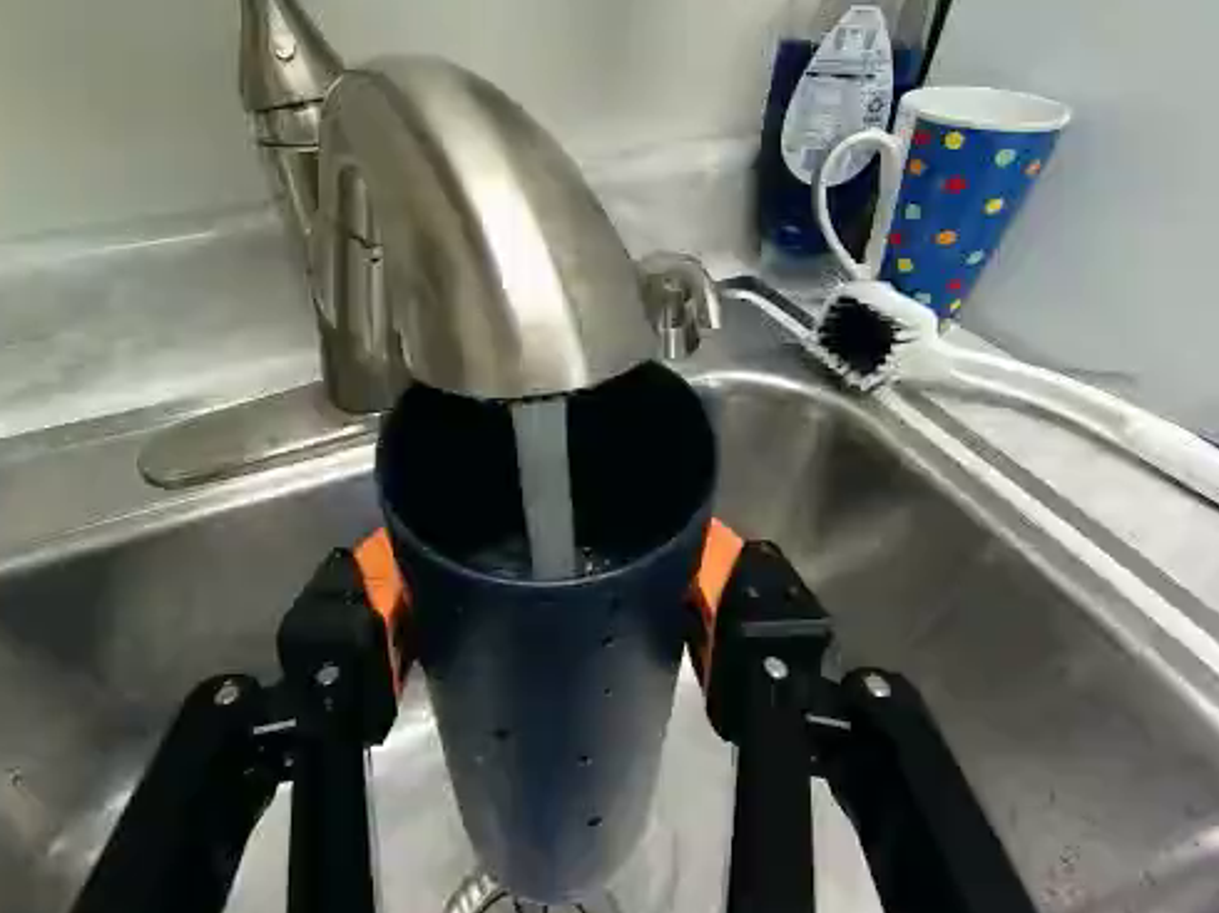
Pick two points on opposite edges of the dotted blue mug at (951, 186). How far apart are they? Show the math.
Real size ≈ 10.3 cm
Opposite edges: (863, 132), (1009, 222)
Size in the image = √((1009 − 863)² + (222 − 132)²) = 172 px
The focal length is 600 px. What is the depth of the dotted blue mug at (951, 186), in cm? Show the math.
Depth = focal length × real size ÷ size in the image = 600 × 10.3 ÷ 172 = 35.9 cm
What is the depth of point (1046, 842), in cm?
29.6
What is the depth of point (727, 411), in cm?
40.2
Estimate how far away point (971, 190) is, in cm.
34.5
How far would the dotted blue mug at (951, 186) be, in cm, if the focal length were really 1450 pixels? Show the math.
Depth = focal length × real size ÷ size in the image = 1450 × 10.3 ÷ 172 = 86.8 cm
